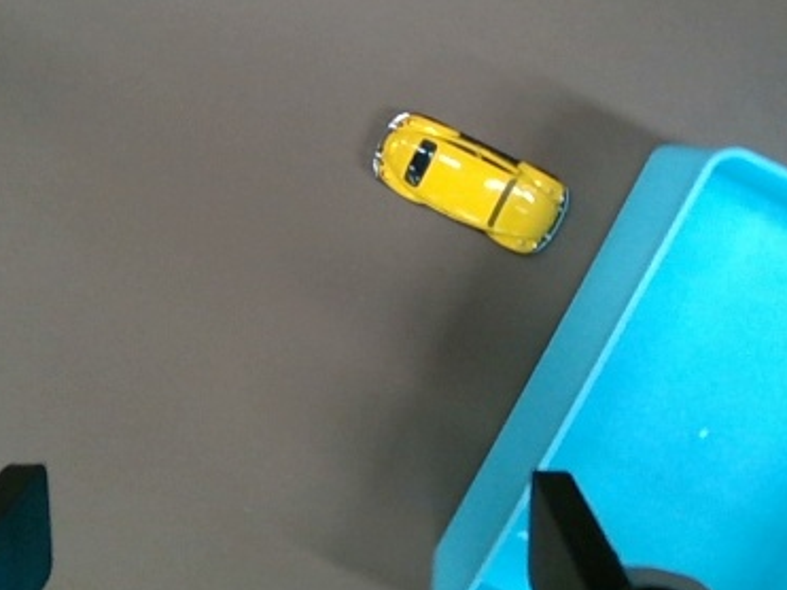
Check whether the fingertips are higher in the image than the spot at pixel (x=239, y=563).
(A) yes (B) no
A
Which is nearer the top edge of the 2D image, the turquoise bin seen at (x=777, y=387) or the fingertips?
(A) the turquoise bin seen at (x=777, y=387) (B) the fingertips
A
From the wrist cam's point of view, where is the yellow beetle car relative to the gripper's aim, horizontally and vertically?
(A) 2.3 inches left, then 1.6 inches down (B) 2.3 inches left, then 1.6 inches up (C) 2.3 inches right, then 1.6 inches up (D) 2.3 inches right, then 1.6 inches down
C
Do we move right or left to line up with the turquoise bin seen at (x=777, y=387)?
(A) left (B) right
B
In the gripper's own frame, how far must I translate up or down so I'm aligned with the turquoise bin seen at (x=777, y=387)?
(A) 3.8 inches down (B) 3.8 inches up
A
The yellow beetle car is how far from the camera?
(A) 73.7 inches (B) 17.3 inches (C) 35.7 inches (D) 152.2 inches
B
